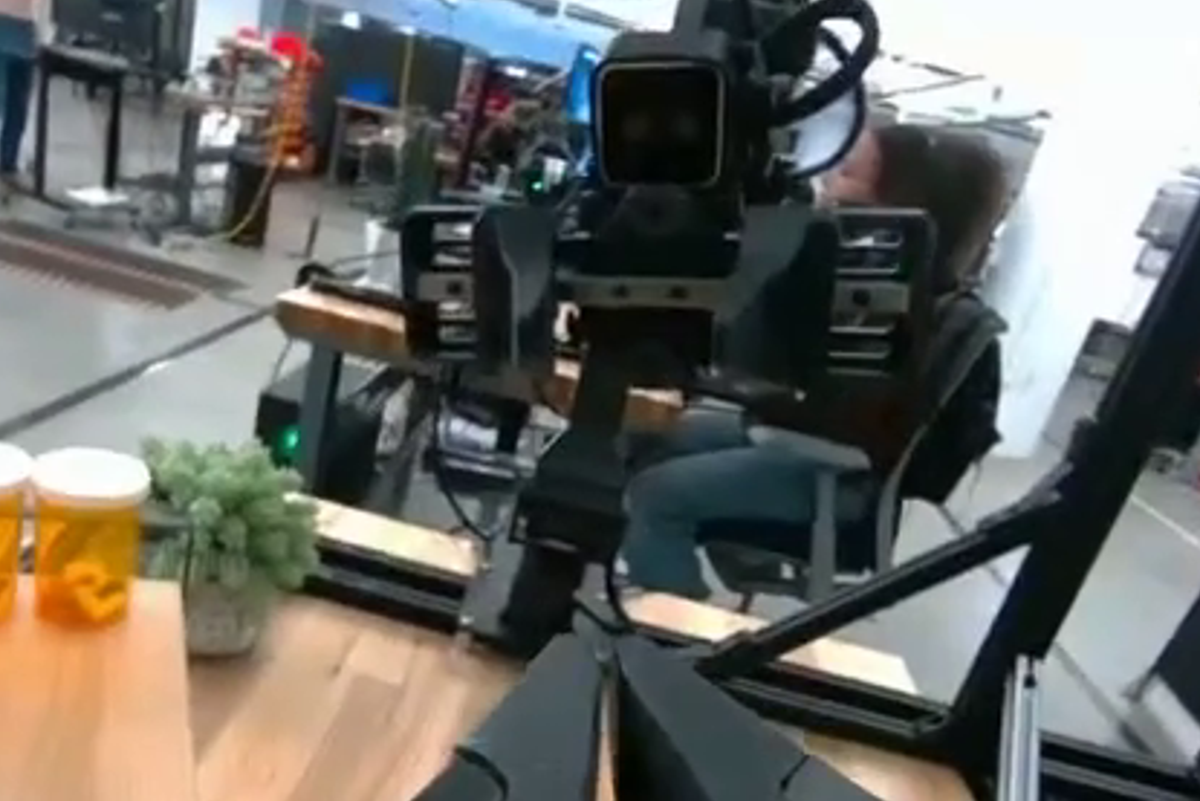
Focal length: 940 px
Give me the range from the camera to the plant. A rough figure will do.
=> 0.60 m.
Guess the length of the translucent orange bottle at (93, 484). A rough figure will do.
=> 0.07 m.
How far do you reckon the plant at (241, 550) is from the translucent orange bottle at (93, 484)? A rough figure will do.
=> 0.23 m.
